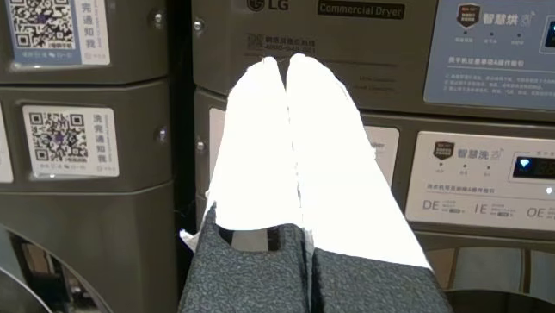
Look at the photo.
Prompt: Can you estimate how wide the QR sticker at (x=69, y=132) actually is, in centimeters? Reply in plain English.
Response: I'd put it at 9.7 centimetres.

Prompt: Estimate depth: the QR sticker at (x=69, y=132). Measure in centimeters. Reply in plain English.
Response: Close to 61.4 centimetres.

